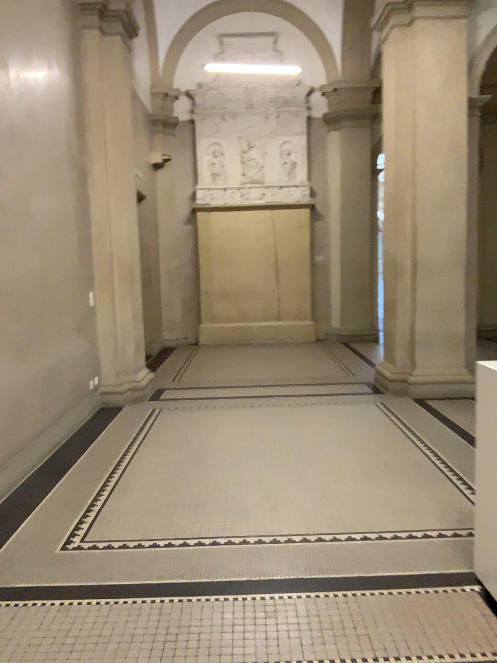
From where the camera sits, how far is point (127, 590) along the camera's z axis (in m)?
2.60

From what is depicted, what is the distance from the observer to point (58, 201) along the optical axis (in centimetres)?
492

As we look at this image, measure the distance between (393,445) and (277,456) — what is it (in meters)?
0.92

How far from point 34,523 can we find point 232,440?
1.83 m

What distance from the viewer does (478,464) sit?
250 centimetres

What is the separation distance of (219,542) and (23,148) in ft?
10.0

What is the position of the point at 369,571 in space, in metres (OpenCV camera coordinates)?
(0.56, 1.12, 2.70)

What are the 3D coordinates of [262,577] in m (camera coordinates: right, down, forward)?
(0.06, 1.14, 2.67)

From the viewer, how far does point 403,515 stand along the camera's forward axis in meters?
3.25

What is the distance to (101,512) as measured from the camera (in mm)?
3429

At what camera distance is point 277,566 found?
277cm

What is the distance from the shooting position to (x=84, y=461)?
4.34 m

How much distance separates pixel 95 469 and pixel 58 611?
174 cm

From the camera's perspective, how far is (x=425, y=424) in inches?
196

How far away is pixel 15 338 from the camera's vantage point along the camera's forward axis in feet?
13.1

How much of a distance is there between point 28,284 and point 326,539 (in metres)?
2.77

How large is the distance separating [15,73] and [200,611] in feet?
12.1

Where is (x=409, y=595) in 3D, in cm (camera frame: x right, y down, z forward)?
(69, 114, 249)
